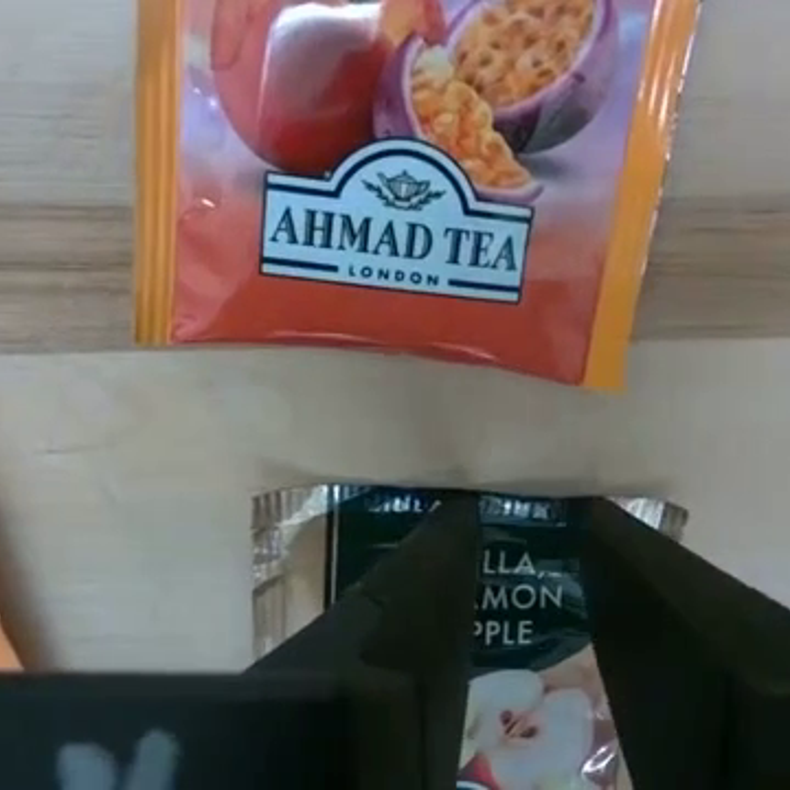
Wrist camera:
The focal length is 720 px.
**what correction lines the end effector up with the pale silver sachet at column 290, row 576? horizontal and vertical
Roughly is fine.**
Left 0.04 m, down 0.01 m

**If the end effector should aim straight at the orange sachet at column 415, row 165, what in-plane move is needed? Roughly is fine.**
Left 0.02 m, up 0.05 m

